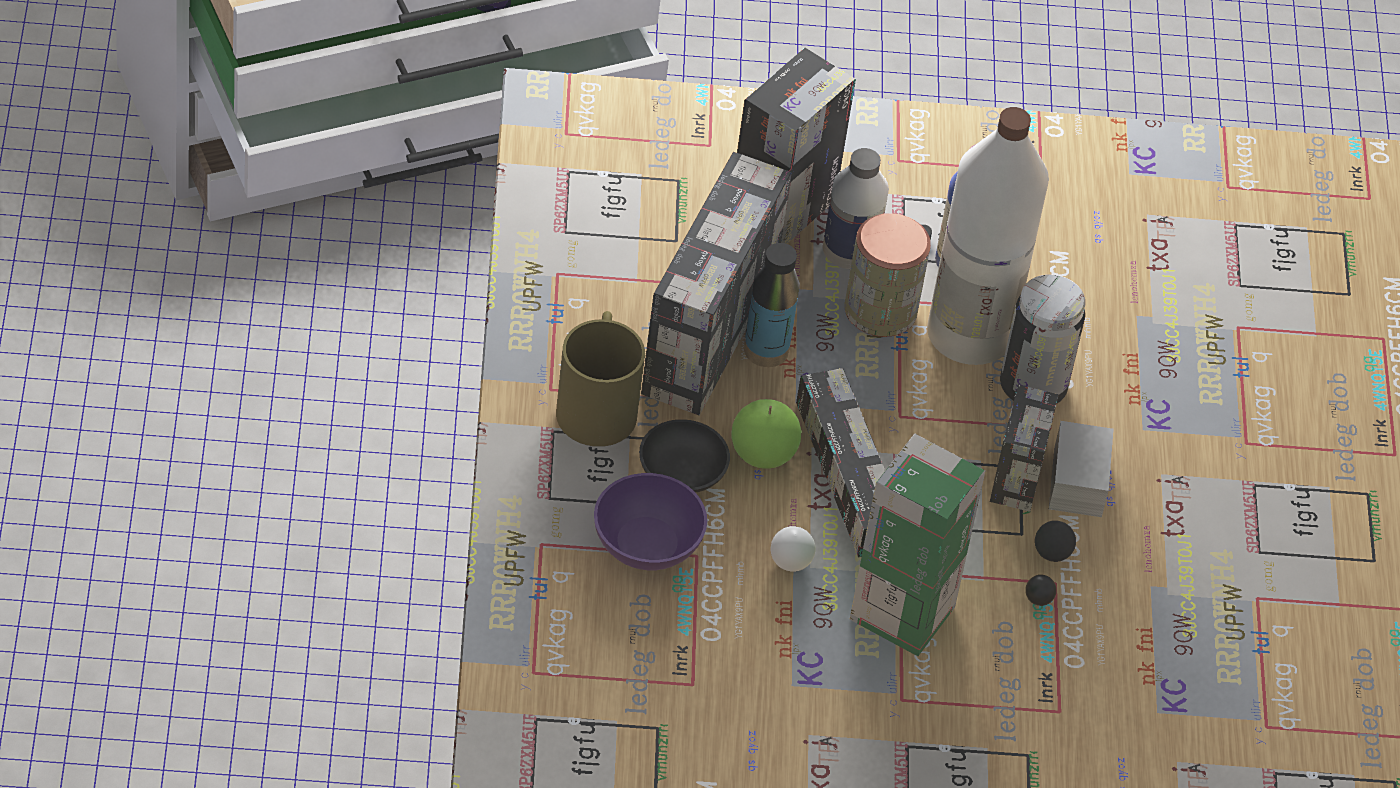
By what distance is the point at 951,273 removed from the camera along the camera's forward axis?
433.5 cm

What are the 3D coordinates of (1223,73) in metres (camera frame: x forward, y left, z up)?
(5.988, -0.708, 0.434)

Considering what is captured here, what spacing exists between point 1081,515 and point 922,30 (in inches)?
70.67

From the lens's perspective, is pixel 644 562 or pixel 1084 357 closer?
pixel 644 562

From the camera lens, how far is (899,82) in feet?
19.43

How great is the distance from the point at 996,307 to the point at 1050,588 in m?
0.31

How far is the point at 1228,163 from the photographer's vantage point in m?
4.62

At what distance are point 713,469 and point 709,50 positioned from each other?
1.72m

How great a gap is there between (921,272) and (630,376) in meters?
0.33

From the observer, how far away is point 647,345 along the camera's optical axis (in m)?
4.29

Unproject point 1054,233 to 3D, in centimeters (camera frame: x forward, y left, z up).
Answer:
(453.8, -36.3, 16.5)

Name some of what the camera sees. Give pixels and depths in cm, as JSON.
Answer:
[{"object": "bottle", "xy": [988, 243], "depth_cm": 427.6}, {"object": "jar", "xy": [1044, 336], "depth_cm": 429.4}]

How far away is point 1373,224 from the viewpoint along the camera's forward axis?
180.58 inches

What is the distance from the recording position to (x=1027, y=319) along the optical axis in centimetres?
429.6

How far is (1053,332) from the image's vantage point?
429.3 cm

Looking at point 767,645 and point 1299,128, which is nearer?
point 767,645

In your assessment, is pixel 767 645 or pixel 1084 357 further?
pixel 1084 357

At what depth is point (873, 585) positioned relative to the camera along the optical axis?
13.576 feet
